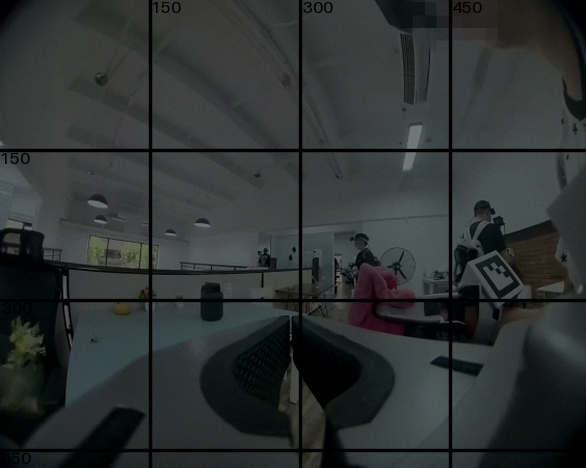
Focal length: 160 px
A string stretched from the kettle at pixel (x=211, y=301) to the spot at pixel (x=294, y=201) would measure 13.4 ft.
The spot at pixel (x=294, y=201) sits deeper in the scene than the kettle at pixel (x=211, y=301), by 12.5 ft.
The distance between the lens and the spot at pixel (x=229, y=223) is 18.0 ft.
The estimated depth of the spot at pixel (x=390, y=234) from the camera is 10.8 ft.
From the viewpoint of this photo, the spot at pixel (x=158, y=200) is 14.9 ft away.
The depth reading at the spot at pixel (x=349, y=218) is 12.5 ft.
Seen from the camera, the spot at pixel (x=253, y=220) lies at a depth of 16.6 ft.
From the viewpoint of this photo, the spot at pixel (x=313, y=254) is 19.0 ft away.
